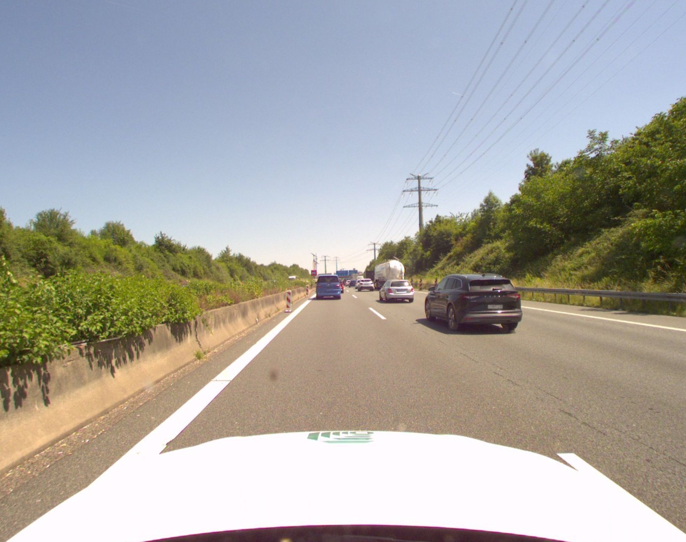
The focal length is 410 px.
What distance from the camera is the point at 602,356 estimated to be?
24.9 ft

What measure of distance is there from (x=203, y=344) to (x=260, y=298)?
7.68 metres

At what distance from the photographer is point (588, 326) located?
1209cm

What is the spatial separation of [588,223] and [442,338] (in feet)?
96.6

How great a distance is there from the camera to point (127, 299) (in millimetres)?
5746

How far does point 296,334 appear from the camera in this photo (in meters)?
11.4

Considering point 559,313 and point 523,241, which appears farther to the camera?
point 523,241

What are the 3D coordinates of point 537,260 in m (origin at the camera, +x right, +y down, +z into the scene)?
(17.86, -0.93, 38.06)

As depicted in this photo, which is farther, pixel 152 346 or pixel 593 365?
pixel 593 365

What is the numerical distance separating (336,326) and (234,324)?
11.0 ft

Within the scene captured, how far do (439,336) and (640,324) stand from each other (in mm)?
6527

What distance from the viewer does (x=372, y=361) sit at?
741 centimetres

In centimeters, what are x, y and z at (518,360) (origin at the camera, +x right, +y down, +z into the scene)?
(310, 157, 732)

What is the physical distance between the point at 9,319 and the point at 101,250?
2115 inches

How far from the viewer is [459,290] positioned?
36.7ft

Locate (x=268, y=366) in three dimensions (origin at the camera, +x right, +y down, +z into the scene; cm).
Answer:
(-131, 164, 709)

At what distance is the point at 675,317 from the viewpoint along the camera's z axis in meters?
13.8

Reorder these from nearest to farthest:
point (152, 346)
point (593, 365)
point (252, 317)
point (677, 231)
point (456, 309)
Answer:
point (152, 346), point (593, 365), point (456, 309), point (252, 317), point (677, 231)

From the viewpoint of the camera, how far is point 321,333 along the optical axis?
11400 millimetres

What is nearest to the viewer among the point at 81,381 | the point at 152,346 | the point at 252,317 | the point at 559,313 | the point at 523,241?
the point at 81,381

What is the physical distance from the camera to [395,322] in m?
13.8

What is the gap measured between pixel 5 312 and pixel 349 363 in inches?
200
